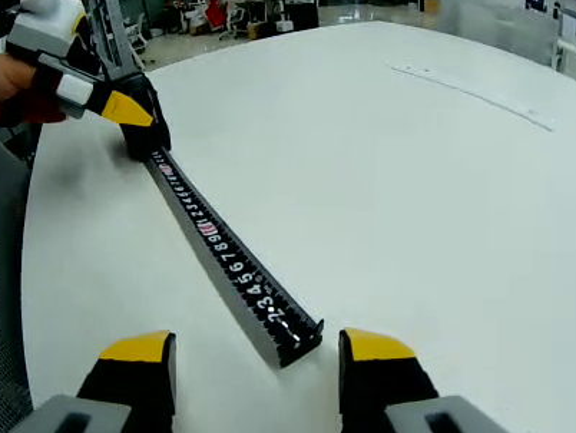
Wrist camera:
> Give me the range from the camera to the point at 517,241. [millimetres] Roughly is fine.
180 mm
> From where the camera stands, is the point at 308,3 or the hook seen at 300,341 closer?
The hook seen at 300,341
> If I'm looking through this camera, how far away is the point at 462,386? [millimetres] Roughly is fine.
119 mm
> nearer the camera? the point at 464,68 or the point at 80,351
The point at 80,351
> I'd like the distance from the camera to the point at 65,362. [millimetres] Roughly is fine.
131 mm
> How far would I have to move to get from the point at 308,3 to the hook seen at 300,341 in a straight line? [millimetres] Roughly is fine.
5200 mm
> Could you estimate how far the point at 62,284 is from the camera? [millimetres] Roughly is fine.
174 mm
